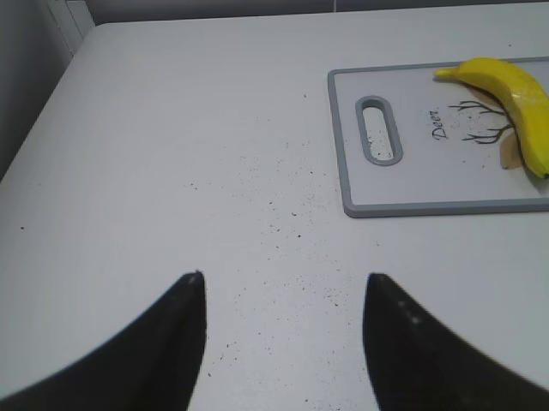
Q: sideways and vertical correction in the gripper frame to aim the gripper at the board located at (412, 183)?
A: right: 5.1 inches / down: 2.5 inches
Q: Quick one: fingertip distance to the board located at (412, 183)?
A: 12.8 inches
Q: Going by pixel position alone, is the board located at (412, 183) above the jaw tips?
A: yes
